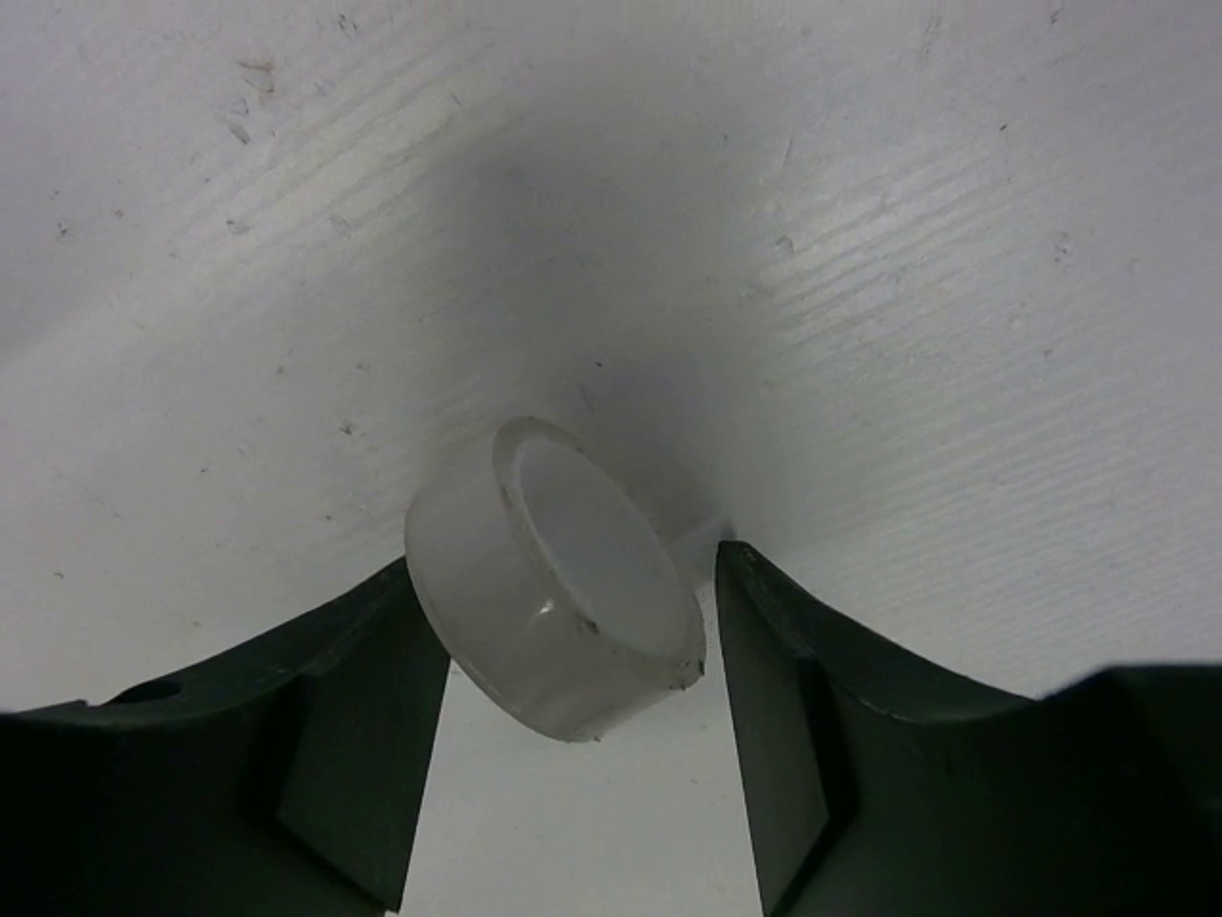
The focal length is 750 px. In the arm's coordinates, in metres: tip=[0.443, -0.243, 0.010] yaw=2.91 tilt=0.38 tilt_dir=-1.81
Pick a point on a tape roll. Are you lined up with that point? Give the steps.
Tape roll: pixel (554, 591)
Where the gripper would land: (586, 550)
Error right in the image ≈ -0.003 m
Error up in the image ≈ 0.020 m, ignoring height (the point only appears below the landing spot because of the viewpoint)
Image right, in the arm's axes = (cos(yaw), sin(yaw)) = (cos(2.91), sin(2.91)) = (-0.973, 0.230)
Image up, in the arm's axes = (-sin(yaw), cos(yaw)) = (-0.230, -0.973)
Move = error right × image right + error up × image up = -0.003 × (-0.973, 0.230) + 0.020 × (-0.230, -0.973) = (-0.002, -0.020) m
New position = tip + move = (0.443, -0.243) + (-0.002, -0.020) = (0.441, -0.263) m
Distance to move = √((-0.002)² + (-0.020)²) = 0.02010 m
Lined up (within 0.02 m)? 0.02010 ≥ 0.02, so no
